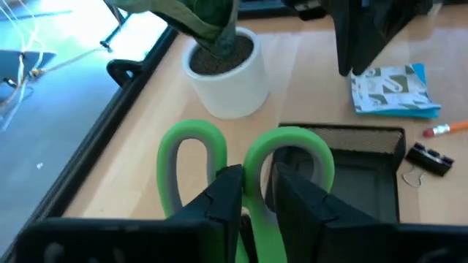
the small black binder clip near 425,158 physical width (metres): 0.02
